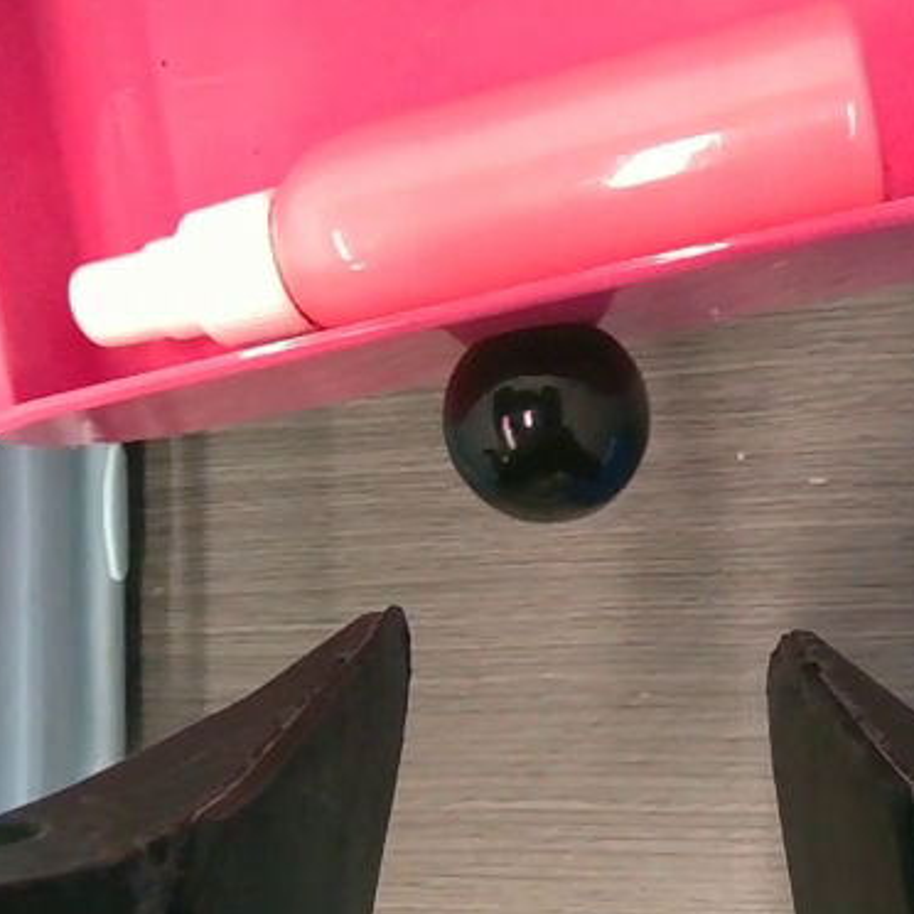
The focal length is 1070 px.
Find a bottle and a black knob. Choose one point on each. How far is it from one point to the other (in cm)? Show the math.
Bottle: at (686, 146), depth ≈ 14.0 cm
Black knob: at (541, 391), depth ≈ 14.7 cm
Offset across the image ≈ 3.7 cm
Depth offset = 14.7 - 14.0 = 0.7 cm
Straight-line distance = √(offset across the image² + depth offset²) = √(3.7² + 0.7²) = 3.8 cm
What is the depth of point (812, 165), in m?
0.139
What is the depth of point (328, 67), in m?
0.180
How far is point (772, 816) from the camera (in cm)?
28.4
